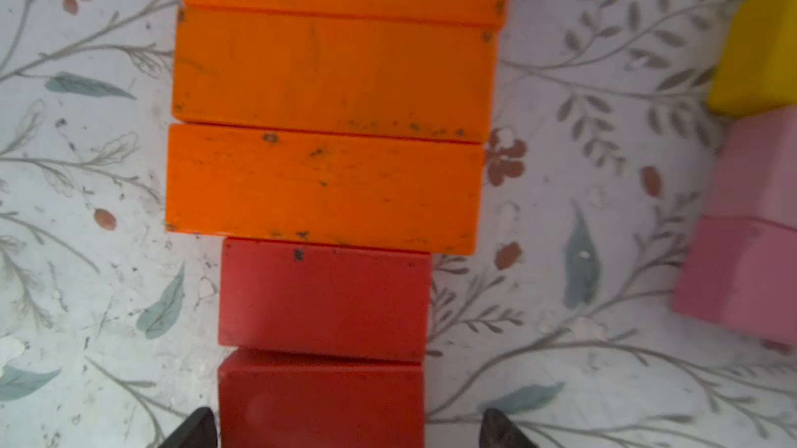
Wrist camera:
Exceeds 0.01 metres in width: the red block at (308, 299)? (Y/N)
Y
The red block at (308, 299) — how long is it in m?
0.060
